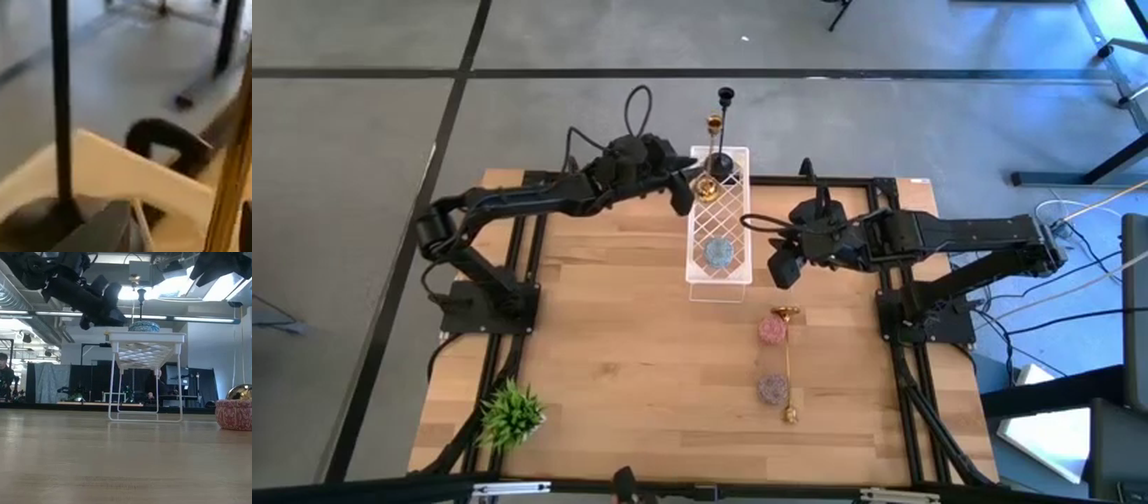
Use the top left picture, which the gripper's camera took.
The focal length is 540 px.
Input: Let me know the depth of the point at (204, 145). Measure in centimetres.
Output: 50.0 centimetres
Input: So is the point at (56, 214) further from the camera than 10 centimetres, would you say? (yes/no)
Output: Yes
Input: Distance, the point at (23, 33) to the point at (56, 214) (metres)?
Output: 2.468 metres
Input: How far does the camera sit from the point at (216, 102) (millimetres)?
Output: 2139 millimetres
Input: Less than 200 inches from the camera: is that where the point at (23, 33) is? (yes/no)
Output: Yes
